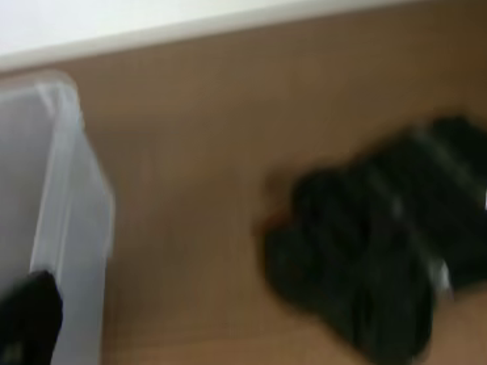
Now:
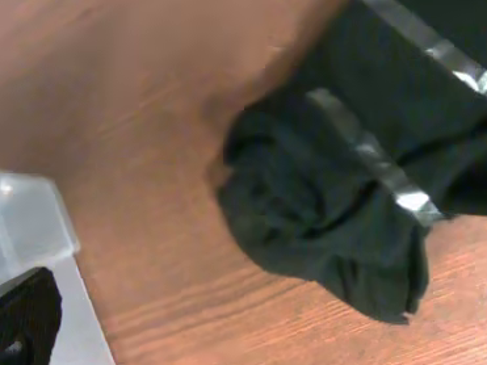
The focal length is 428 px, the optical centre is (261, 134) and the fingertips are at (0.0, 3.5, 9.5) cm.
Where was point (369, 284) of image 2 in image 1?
[381, 326]
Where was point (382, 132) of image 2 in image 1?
[415, 211]
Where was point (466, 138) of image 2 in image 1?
[473, 236]
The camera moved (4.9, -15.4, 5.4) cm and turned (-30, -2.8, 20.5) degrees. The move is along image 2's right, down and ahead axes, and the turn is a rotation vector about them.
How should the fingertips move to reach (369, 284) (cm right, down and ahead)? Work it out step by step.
Match in image 1: (381, 326)
Lens distortion: small
Corrected for the turn = (381, 326) rotated by (30, 2.8, -20.5) degrees = (414, 41)
Disparity in y = 41 - 284 = -243 px
Pixels from centre = 41 - 134 = -93 px
Depth = (focal length * move down - pixels from centre * move ahead) / disparity = (428 * (-15.4) - (-93) * 5.4) / (-243) = (-6591.2 - (-502.2)) / (-243) = -6089 / (-243) = 25.1 cm
Right of the camera = (x - centre x) * depth / focal length = (369 - 261) * 25.1 / 428 = 6.3 cm
Down from the camera = (y - centre y) * depth / focal length = (284 - 134) * 25.1 / 428 = 8.8 cm
From the fingertips = (right, down, depth) - fingertips = (6.3, 8.8, 25.1) - (0.0, 3.5, 9.5) = (6.3, 5.3, 15.6) cm
Would the fingertips close on that exact spot? no
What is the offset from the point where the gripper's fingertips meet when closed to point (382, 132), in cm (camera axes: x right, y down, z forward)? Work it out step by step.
Match in image 1: (415, 211)
Lens distortion: small
Corrected for the turn = (415, 211) rotated by (30, 2.8, -20.5) degrees = (429, -88)
Disparity in y = -88 - 132 = -220 px
Pixels from centre = -88 - 134 = -222 px
Depth = (focal length * move down - pixels from centre * move ahead) / disparity = (428 * (-15.4) - (-222) * 5.4) / (-220) = (-6591.2 - (-1198.8)) / (-220) = -5392.4 / (-220) = 24.5 cm
Right of the camera = (x - centre x) * depth / focal length = (382 - 261) * 24.5 / 428 = 6.9 cm
Down from the camera = (y - centre y) * depth / focal length = (132 - 134) * 24.5 / 428 = -0.1 cm
From the fingertips = (right, down, depth) - fingertips = (6.9, -0.1, 24.5) - (0.0, 3.5, 9.5) = (6.9, -3.6, 15.0) cm
Would the fingertips close on that exact spot? no
